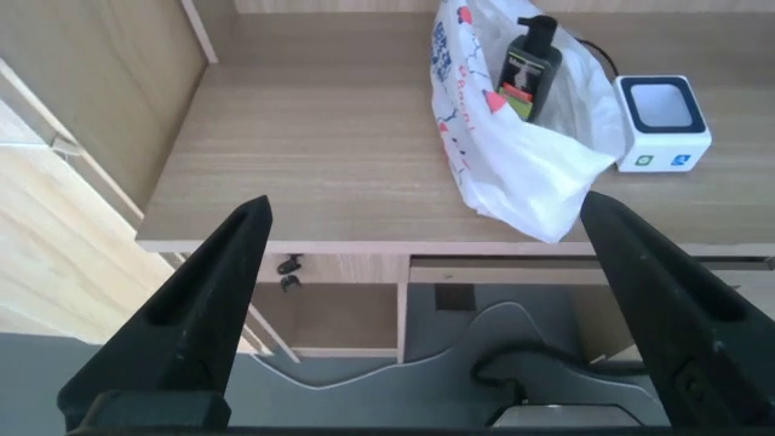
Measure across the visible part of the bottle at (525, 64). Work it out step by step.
Real size ≈ 6.3 cm
Endpoints: (506, 57), (555, 75)
Size in pixels = √((555 - 506)² + (75 - 57)²) = 52 px
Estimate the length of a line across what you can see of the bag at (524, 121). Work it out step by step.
Real size ≈ 20.9 cm
Endpoints: (437, 121), (621, 121)
Size in pixels = 621 - 437 = 184 px
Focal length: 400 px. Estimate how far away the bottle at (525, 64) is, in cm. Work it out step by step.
Depth = focal length · real size / size in pixels = 400 · 6.3 / 52 = 48.5 cm
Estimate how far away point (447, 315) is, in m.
1.125
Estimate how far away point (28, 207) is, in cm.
48.1
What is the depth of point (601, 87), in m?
0.481
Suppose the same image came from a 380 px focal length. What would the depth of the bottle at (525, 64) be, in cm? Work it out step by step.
Depth = focal length · real size / size in pixels = 380 · 6.3 / 52 = 46.0 cm
